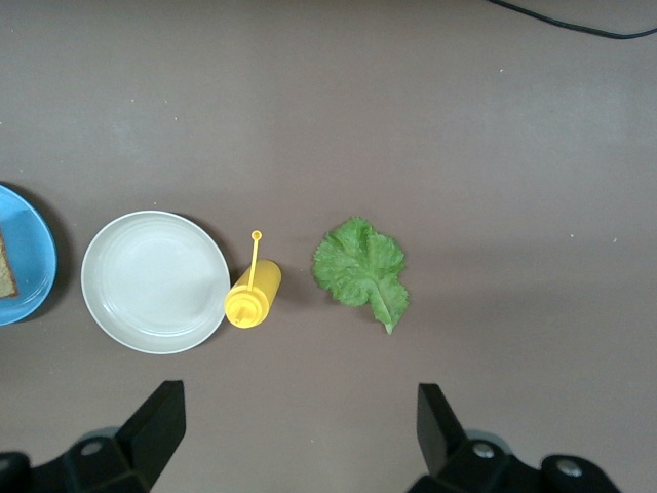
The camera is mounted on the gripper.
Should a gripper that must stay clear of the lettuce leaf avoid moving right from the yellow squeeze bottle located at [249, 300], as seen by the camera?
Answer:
Yes
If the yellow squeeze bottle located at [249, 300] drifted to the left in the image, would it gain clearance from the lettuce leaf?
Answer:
Yes
